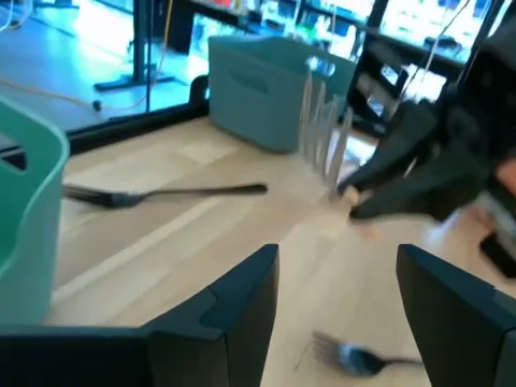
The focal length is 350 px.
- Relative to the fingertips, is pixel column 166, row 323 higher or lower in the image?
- Lower.
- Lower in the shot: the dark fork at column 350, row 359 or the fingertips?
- The dark fork at column 350, row 359.
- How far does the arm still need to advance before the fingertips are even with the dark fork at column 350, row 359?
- 101 millimeters.
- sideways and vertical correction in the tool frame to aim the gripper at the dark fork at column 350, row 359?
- Right 23 millimeters / down 142 millimeters.
